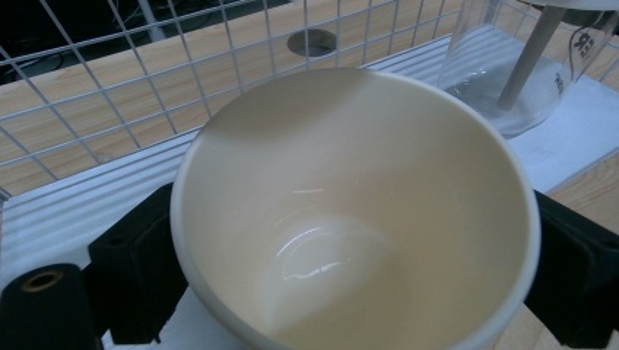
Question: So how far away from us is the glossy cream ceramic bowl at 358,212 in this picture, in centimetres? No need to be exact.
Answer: 12 centimetres

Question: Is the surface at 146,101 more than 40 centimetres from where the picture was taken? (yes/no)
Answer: no

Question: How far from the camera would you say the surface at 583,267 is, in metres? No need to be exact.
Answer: 0.06 metres

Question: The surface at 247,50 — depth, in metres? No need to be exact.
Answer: 0.30 metres

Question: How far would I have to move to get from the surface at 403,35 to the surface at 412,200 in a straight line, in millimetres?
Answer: 253 millimetres

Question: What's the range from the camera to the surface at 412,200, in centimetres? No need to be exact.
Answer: 10 centimetres

